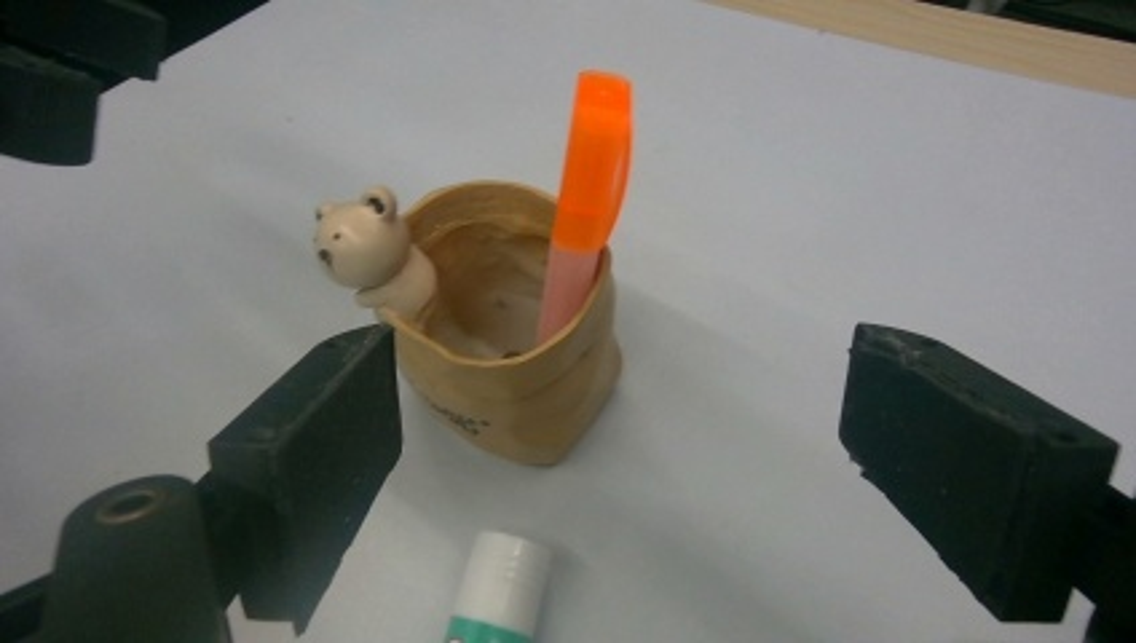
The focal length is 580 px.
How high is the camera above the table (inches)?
8.1 in
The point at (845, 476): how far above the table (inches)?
0.0 in
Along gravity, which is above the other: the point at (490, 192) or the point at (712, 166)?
the point at (490, 192)
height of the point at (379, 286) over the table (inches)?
3.3 in
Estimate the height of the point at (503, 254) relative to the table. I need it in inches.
1.9 in
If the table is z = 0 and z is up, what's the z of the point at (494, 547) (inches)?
0.9 in
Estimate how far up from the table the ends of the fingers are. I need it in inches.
4.4 in
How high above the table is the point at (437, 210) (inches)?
2.9 in
